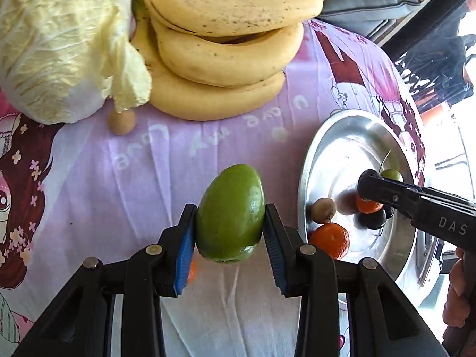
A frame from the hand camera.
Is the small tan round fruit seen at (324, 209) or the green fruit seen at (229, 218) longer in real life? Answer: the green fruit
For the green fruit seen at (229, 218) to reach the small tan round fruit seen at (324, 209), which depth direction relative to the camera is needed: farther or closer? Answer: farther
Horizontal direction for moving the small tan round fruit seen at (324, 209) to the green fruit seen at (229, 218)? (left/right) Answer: left
